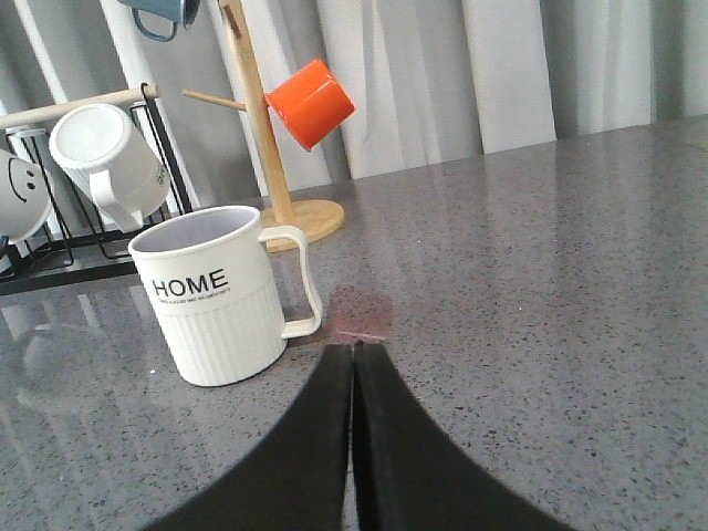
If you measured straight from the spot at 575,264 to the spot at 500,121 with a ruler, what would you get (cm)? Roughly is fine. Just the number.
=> 36
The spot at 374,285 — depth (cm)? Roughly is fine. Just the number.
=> 44
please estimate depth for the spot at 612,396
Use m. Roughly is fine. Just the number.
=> 0.27
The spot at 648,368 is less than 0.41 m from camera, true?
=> yes
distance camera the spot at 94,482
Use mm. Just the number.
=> 290
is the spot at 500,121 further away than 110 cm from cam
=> no
